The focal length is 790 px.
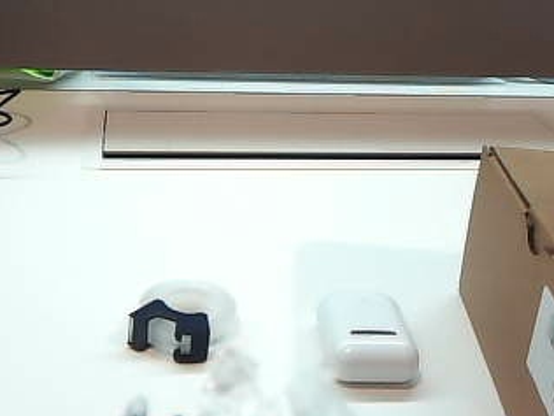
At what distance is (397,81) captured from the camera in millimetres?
750

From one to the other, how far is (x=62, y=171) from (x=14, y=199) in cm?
4.9

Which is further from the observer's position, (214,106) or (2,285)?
(214,106)

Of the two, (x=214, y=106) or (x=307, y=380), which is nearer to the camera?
(x=307, y=380)

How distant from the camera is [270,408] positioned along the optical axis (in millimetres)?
364

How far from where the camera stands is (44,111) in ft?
2.092

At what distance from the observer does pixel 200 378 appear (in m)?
0.377

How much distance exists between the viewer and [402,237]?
0.504 m

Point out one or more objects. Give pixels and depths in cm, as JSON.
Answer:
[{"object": "small white case", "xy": [369, 336], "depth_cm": 37.4}, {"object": "black clip", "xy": [169, 329], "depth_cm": 39.1}]

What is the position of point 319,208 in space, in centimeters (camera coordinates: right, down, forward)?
(2.8, 0.0, 53.0)

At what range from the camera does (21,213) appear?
0.494 metres

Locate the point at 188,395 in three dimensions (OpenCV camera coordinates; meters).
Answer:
(-0.040, 0.083, 0.366)

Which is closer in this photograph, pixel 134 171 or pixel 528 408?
pixel 528 408

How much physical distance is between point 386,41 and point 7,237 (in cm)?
38.6

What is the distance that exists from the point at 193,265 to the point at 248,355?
0.082m

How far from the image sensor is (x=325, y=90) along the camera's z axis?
2.391 feet

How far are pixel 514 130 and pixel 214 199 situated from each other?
0.956ft

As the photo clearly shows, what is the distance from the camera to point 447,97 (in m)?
0.739
